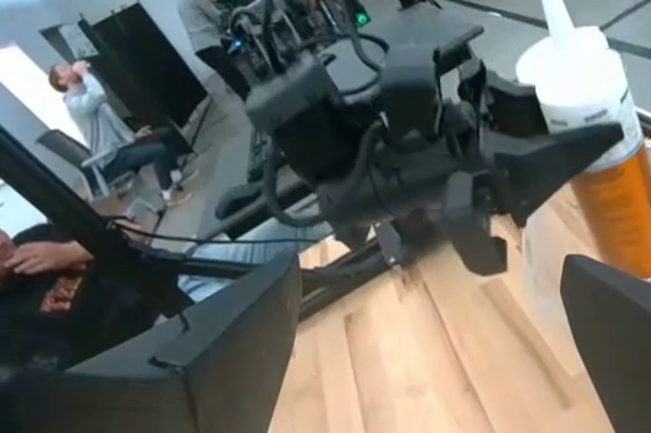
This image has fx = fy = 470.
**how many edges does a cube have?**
twelve edges

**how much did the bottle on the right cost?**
can't tell from the photo

**fingers to the sealant tube at <625, 214> how far
In centimeters, please.**
~26.2 cm

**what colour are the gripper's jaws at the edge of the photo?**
they're black.

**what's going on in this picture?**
a black robot arm and gripper are over a wooden surface next to a bottle, with people sitting and standing in the room behind.

